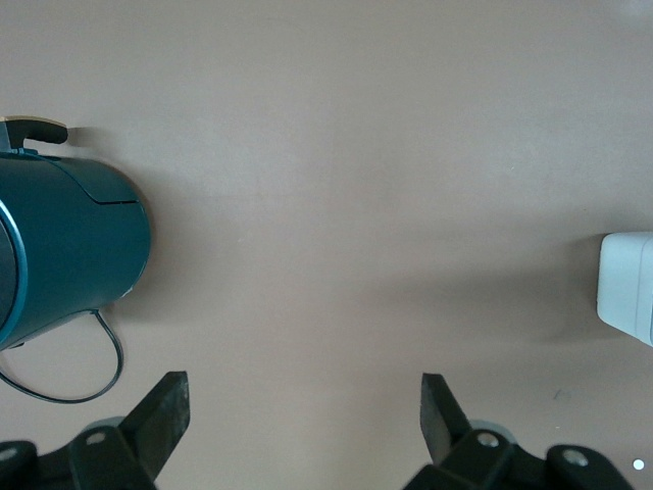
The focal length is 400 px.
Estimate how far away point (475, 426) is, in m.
0.645
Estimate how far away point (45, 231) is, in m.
0.404
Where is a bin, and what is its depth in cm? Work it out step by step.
Pixel: (628, 286)
Edges: (624, 233), (624, 332)
Size in pixels = 332 - 233 = 99 px
Physical size ≈ 14.2 cm
Depth = focal length · physical size / size in pixels = 400 · 14.2 / 99 = 57.4 cm
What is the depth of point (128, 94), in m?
0.588
